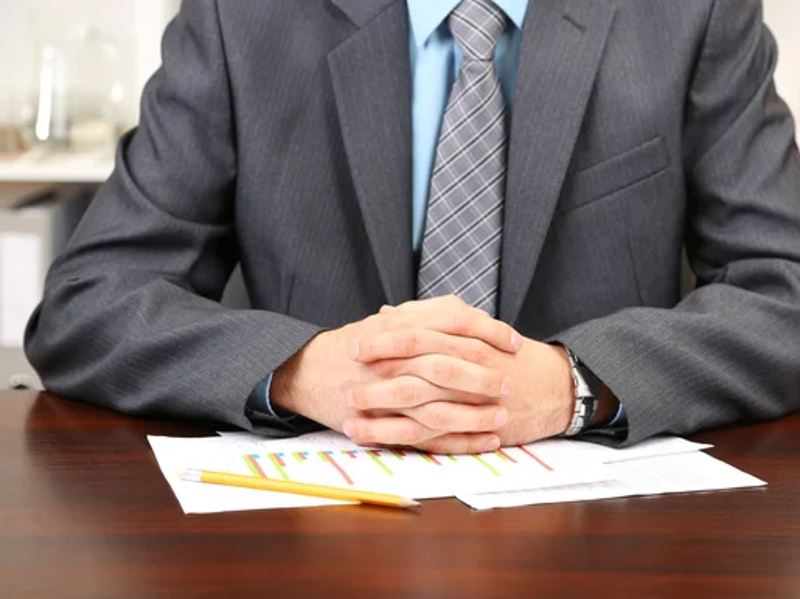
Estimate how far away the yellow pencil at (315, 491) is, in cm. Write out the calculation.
Edge pixels: (182, 473), (419, 503)
Real size across the line of sight ≈ 19.5 cm
Size in pixels = √((419 − 182)² + (503 − 473)²) = 239 px
Focal length ≈ 2340 px
Distance = focal length × real size / size in pixels = 2340 × 19.5 / 239 = 190.9 cm
